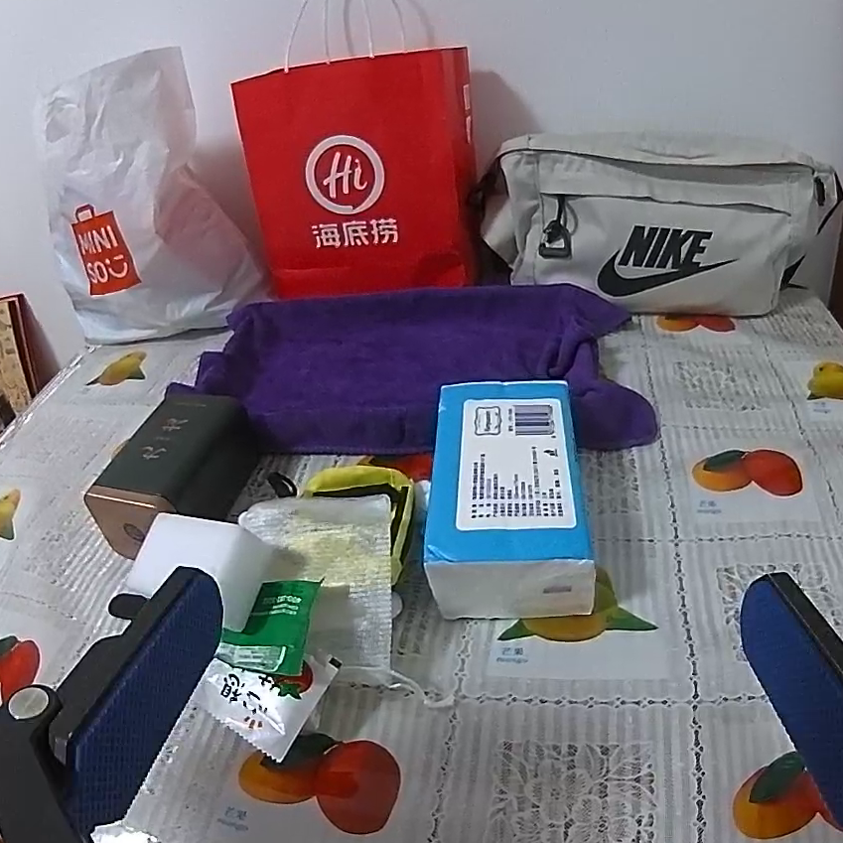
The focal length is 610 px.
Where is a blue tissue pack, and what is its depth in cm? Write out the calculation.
Pixel: (505, 518)
Edge pixels: (429, 502), (582, 498)
Size in pixels = sqrt((582 - 429)**2 + (502 - 498)**2) = 153 px
True size ~ 8.5 cm
Distance from the camera = focal length * true size / size in pixels = 610 * 8.5 / 153 = 33.9 cm
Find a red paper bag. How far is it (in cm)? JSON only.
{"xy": [356, 151], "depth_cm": 56.7}
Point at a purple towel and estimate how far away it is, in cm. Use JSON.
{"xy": [329, 374], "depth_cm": 55.6}
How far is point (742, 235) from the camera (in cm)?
56.1
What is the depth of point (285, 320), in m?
0.613
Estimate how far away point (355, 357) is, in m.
0.576
